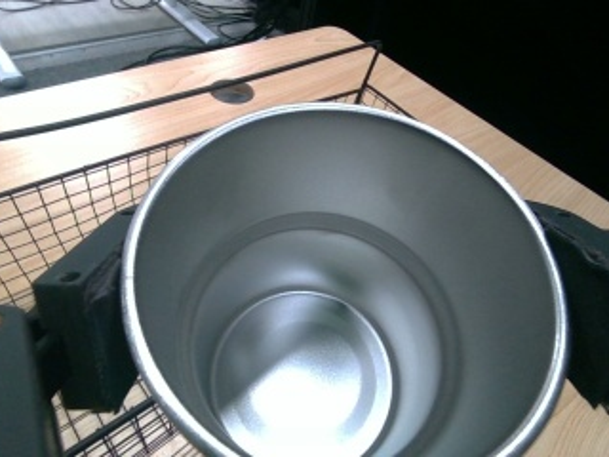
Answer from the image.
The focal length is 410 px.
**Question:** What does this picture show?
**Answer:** A robot gripper's dark fingers are on either side of an empty metal cup, with a black wire basket on a light wooden table below.

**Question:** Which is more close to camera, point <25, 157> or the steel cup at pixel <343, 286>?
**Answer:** the steel cup at pixel <343, 286>

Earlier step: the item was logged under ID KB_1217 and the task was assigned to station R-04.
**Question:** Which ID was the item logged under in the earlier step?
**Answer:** KB_1217

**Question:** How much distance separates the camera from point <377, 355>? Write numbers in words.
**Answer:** eleven centimetres

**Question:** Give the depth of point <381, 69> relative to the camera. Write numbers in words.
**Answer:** fifty-six centimetres

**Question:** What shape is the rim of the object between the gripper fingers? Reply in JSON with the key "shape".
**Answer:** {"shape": "round"}

